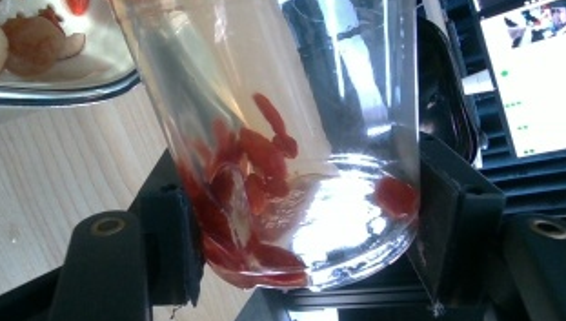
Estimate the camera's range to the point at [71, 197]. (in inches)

about 8.6 in

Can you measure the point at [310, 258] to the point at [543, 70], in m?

about 2.399 m

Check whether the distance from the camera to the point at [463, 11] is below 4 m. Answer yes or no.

yes

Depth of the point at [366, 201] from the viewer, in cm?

about 7.9 cm

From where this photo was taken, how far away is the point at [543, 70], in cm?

about 203.6 cm

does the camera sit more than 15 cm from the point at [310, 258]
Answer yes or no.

no

